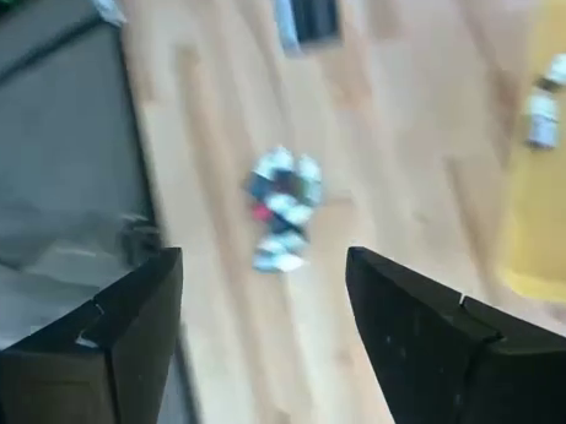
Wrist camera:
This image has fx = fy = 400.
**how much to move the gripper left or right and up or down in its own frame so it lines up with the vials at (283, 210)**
3.9cm right, 10.0cm down

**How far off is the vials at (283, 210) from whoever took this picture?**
41.5cm

